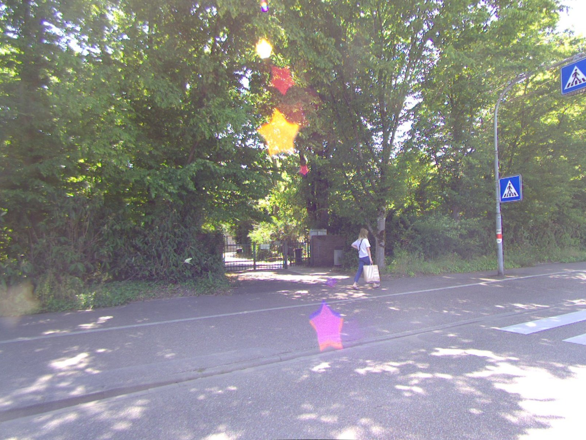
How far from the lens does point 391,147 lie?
44.4ft

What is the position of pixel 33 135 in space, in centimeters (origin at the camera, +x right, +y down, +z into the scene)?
(-715, -224, 1049)

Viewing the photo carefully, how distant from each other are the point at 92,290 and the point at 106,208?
2766 mm

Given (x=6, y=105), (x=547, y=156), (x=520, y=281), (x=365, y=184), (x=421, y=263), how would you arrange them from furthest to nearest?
1. (x=547, y=156)
2. (x=365, y=184)
3. (x=421, y=263)
4. (x=520, y=281)
5. (x=6, y=105)

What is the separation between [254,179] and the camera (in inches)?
365

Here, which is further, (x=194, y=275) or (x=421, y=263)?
(x=421, y=263)

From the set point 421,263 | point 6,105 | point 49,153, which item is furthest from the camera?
point 421,263

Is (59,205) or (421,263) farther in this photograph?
(421,263)

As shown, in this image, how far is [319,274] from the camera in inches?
515

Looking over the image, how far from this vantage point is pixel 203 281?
31.1 feet

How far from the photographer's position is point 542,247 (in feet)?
53.0

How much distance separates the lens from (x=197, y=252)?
11.1m

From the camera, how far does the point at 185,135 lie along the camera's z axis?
30.8 feet

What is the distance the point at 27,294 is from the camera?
740cm

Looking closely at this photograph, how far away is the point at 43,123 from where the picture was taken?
8.93 metres

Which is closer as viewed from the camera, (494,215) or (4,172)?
(4,172)

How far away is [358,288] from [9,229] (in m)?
8.72

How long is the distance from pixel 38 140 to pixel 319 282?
8.05m

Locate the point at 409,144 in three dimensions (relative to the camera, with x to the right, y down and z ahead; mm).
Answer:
(3607, -2231, 10933)

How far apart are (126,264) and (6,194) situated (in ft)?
9.74

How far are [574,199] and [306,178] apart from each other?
16.5 metres

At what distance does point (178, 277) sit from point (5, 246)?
14.9 feet

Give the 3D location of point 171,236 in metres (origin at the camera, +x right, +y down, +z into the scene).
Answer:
(-3.17, 0.42, 9.70)
